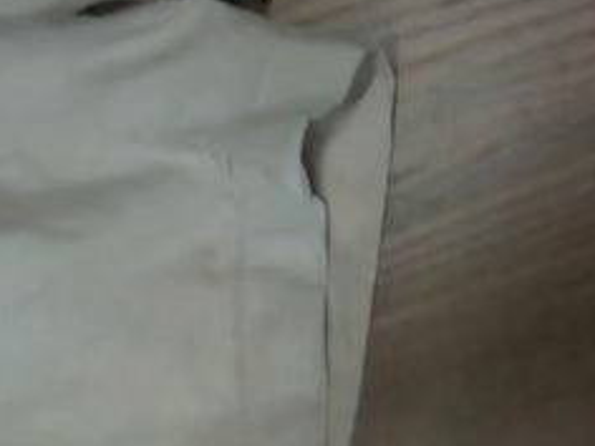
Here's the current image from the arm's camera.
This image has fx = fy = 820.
(1) Find the real distance, not the image one, between the point at <351, 351> and the point at <366, 374>. (Unit: metres) Format: JSON
Solution: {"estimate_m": 0.008}
(2) How far from the camera would you say the point at <366, 374> is? (Unit: metres) Format: JSON
Solution: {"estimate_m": 0.251}
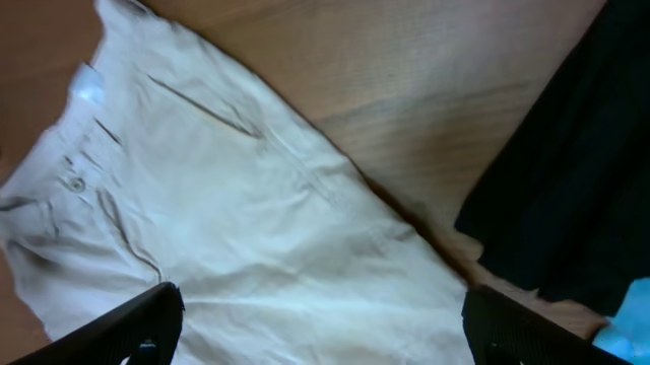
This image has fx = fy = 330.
(3) Find the real distance, not the image one, between the point at <267, 87> and the point at <52, 293>. (Unit: metres) Format: JSON
Solution: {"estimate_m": 0.491}
(4) How far from the camera would you say the point at <627, 277> is? (Unit: metres) Format: JSON
Solution: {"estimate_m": 0.224}
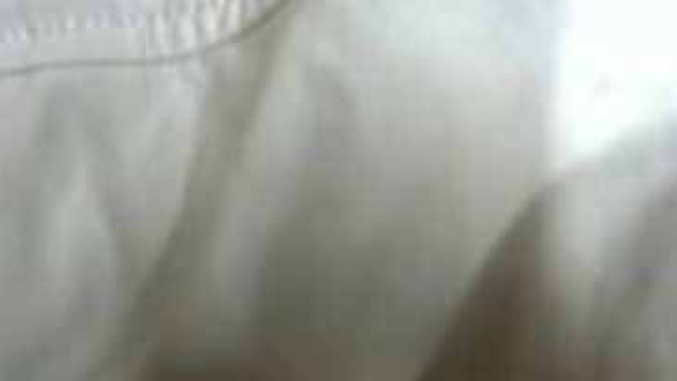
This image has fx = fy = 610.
(5) Find the real distance, not the image one, between the point at <182, 19> and the point at <670, 193>. (Unit: metres) Format: JSON
Solution: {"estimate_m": 0.091}
(6) How far from the camera would you say the point at <88, 221> is? (Unit: metres) Format: JSON
Solution: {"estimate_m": 0.103}
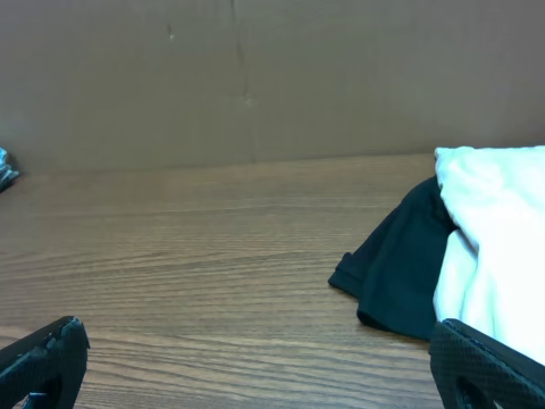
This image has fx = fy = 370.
(7) Find the real distance, not the image one, between the point at <288, 274> and the point at <453, 101>. (Unit: metres) Format: JSON
Solution: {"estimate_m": 0.380}
(8) How far from the camera would you say the point at <196, 356> is? (Unit: metres) Format: JSON
Solution: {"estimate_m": 0.305}
